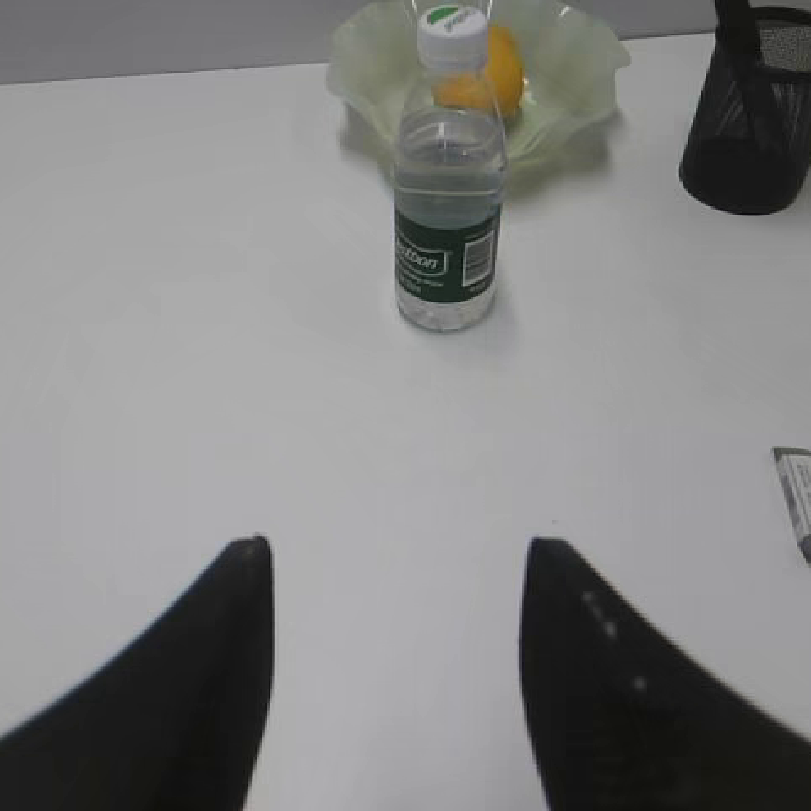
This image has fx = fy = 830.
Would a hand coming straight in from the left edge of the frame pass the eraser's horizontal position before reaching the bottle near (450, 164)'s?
no
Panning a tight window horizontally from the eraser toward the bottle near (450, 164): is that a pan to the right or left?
left
